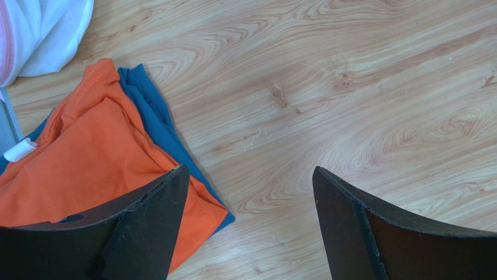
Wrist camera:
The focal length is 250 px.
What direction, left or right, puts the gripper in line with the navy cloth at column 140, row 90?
left
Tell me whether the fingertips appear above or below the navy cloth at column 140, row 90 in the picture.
below
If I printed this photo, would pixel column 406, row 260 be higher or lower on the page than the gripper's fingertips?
lower
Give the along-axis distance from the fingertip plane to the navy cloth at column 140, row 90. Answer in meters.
0.158 m
